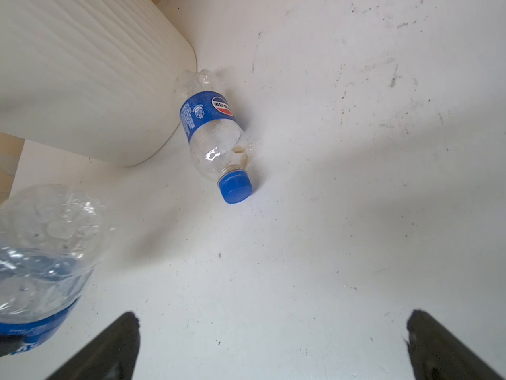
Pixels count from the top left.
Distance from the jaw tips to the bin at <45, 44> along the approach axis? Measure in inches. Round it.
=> It's 8 in.
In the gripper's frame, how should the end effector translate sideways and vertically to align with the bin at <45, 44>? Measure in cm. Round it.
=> Move 21 cm left and 8 cm up.
